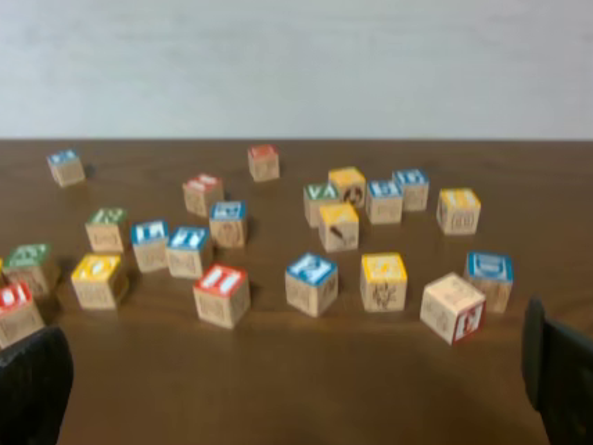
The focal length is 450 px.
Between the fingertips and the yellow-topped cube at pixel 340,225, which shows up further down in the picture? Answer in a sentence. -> The fingertips are further down in the picture.
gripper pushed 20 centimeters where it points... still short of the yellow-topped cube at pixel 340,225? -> Yes
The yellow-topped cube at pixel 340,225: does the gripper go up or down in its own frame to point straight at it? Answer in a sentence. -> For pointing at the yellow-topped cube at pixel 340,225, the required vertical shift in the tool frame is down.
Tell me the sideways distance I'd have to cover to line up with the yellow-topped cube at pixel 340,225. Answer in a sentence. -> The sideways correction needed to align the end effector with the yellow-topped cube at pixel 340,225 is 0.04 meters right.
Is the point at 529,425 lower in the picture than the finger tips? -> Yes.
